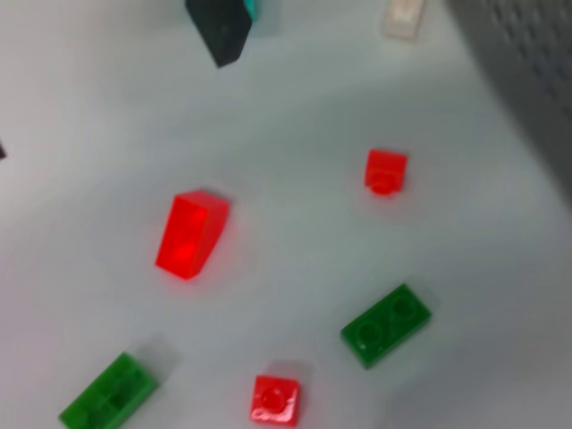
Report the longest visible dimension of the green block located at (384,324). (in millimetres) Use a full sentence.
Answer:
The true length of the green block located at (384,324), not its pixel size, is 32 mm.
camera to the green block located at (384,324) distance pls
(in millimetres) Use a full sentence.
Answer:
The distance between the lens and the green block located at (384,324) is 201 mm.
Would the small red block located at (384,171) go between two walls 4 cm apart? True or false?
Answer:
True.
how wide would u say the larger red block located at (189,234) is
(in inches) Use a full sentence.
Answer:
Edge to edge, the larger red block located at (189,234) spans 0.9 in.
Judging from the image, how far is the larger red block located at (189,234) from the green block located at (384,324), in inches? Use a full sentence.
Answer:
The vector from the larger red block located at (189,234) to the green block located at (384,324) has a length of 3.2 in.
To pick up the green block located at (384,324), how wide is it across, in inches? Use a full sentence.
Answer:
The breadth of the green block located at (384,324) is about 0.7 in.
